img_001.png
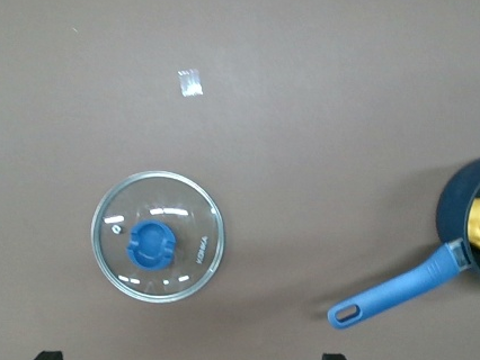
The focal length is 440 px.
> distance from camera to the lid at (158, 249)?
52.1 cm
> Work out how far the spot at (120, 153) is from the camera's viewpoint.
55.8 cm
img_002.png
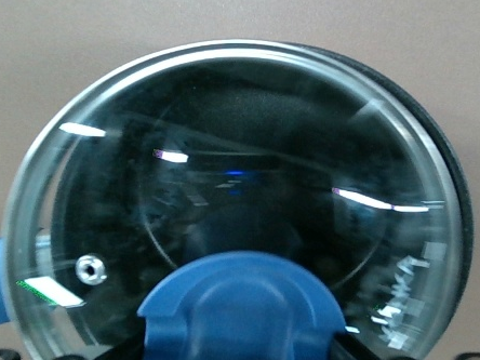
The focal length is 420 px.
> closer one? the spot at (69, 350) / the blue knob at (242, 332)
The blue knob at (242, 332)
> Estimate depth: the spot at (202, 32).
22.6 cm
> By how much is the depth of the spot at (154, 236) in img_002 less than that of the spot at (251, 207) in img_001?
40.1 cm
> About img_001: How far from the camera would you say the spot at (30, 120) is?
55.3 cm
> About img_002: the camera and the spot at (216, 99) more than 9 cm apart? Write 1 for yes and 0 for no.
1
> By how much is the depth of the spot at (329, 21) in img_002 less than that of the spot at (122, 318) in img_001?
34.9 cm
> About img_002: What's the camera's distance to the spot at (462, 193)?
15.1 cm
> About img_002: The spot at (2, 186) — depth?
25.8 cm
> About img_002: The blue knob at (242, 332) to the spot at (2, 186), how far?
19.8 cm
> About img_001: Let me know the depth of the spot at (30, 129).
55.4 cm
